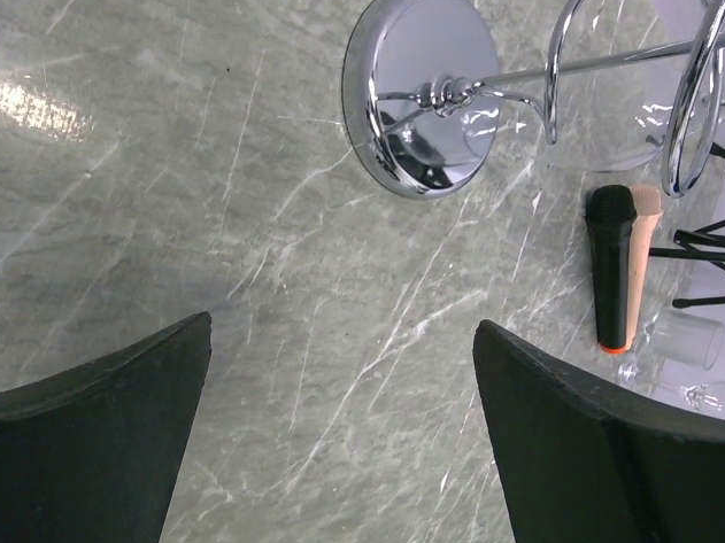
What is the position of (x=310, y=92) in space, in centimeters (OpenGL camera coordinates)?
(-3.2, 11.1, -27.8)

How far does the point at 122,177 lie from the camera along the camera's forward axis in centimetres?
22.3

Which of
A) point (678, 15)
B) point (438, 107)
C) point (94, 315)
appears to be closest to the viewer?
point (94, 315)

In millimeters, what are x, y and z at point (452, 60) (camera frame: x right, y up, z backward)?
(63, 149, -316)

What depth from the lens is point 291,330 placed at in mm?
305

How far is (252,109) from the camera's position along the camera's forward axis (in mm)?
257

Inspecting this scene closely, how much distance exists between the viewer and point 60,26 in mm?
196

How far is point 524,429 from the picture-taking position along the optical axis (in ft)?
0.341

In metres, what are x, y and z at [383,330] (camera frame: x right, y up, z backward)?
(0.016, -0.047, -0.359)

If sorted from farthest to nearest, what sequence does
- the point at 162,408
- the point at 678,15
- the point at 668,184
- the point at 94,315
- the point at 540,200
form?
the point at 678,15
the point at 540,200
the point at 94,315
the point at 668,184
the point at 162,408

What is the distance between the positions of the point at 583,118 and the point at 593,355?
0.329 metres

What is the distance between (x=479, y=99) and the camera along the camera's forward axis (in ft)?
1.140

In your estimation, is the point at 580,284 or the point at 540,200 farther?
the point at 580,284

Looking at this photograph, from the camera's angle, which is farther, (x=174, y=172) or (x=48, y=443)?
(x=174, y=172)

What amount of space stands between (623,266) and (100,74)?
563 mm

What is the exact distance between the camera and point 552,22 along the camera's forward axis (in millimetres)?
418

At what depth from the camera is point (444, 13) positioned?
306 mm

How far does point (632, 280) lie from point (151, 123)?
0.592 metres

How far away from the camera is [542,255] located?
0.491 m

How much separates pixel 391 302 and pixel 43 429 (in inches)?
11.69

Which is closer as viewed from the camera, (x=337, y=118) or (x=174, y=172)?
(x=174, y=172)

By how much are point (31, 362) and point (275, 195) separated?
153 mm

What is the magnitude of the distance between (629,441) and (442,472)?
43.4cm
